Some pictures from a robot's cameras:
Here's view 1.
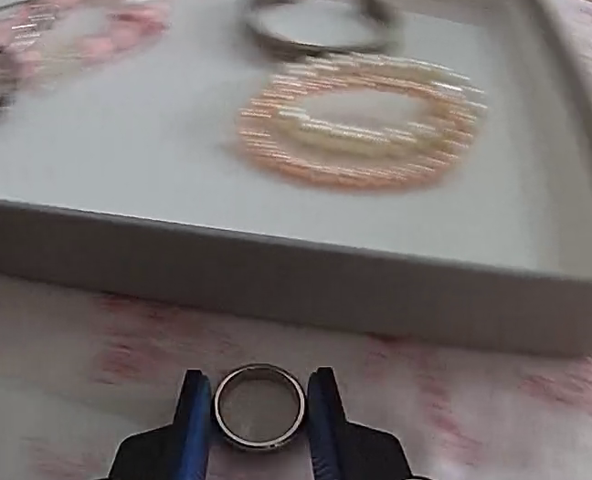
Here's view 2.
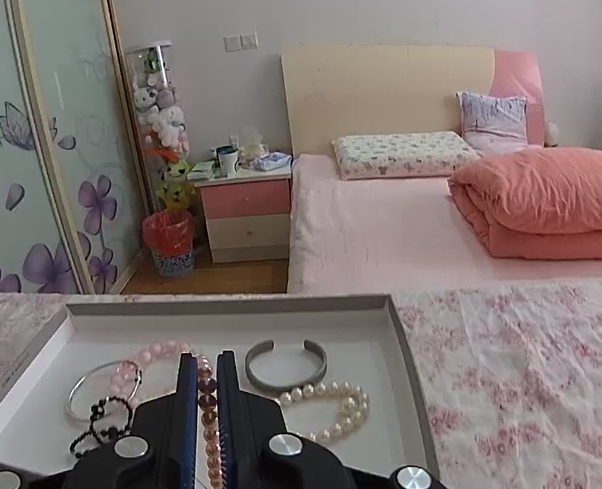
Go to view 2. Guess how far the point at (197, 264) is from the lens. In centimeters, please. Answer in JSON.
{"result_cm": 213.8}
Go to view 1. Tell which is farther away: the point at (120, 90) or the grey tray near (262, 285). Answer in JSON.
{"result": "point at (120, 90)"}
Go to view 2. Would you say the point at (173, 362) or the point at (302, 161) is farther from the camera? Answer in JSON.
{"result": "point at (302, 161)"}
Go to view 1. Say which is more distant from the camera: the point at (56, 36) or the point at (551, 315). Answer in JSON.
{"result": "point at (56, 36)"}
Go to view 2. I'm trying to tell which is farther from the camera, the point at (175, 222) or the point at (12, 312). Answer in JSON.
{"result": "point at (175, 222)"}
